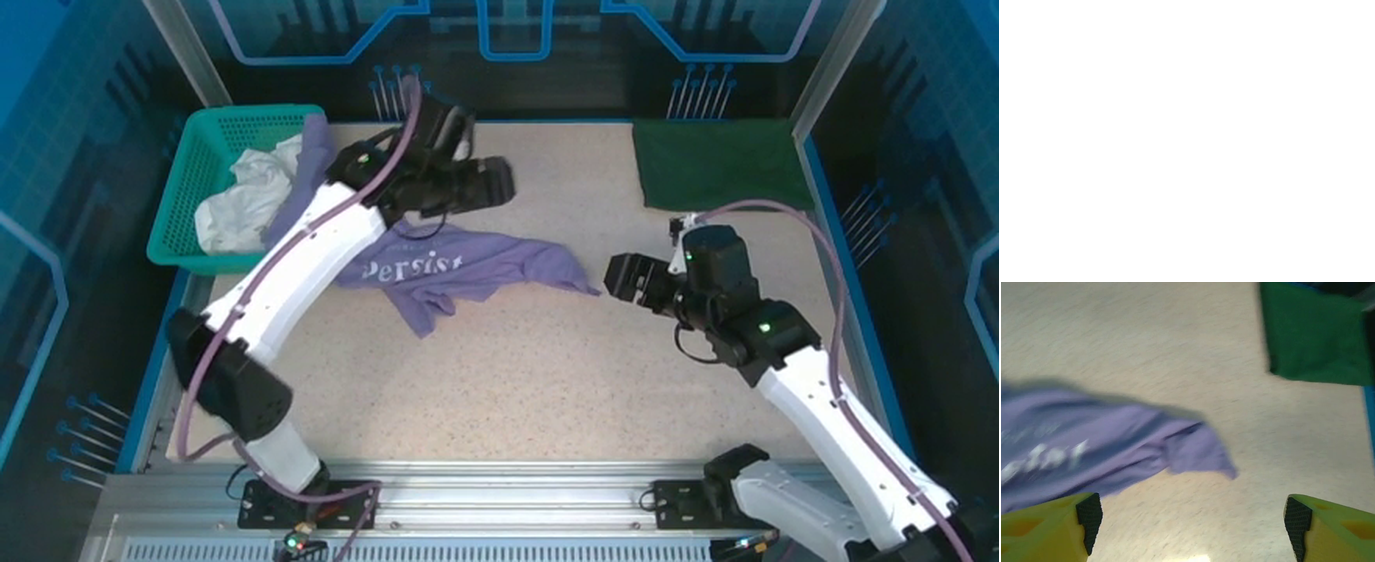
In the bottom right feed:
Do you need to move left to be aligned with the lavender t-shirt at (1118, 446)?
Yes.

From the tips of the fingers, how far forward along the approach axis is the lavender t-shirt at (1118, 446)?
Approximately 195 mm.

